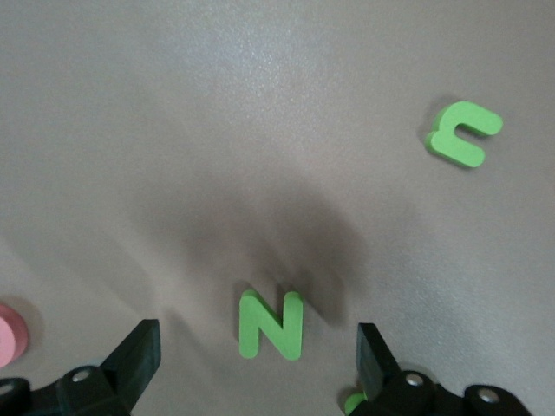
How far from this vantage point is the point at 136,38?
145mm

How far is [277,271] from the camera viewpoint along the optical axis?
0.160 m

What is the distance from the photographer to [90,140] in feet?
0.504

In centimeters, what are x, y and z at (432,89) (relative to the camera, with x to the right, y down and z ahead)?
(6.6, -5.3, 14.4)

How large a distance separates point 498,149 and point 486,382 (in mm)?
114

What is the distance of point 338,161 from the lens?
0.151m

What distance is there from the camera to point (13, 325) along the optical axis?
6.48 inches

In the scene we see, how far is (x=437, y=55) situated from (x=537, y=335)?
0.139 m

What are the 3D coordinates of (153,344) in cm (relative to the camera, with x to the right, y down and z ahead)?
(-5.5, 5.7, 14.4)

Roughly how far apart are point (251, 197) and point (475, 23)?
120 mm

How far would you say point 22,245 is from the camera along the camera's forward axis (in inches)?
6.42

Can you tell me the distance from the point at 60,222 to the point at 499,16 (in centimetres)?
21.6

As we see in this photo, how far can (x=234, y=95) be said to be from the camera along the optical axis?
0.148 m

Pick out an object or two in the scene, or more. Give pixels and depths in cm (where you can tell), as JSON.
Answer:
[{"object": "green curved letter", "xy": [448, 123], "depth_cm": 14.0}, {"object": "pink letter", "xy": [11, 333]}]

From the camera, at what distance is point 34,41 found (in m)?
0.147
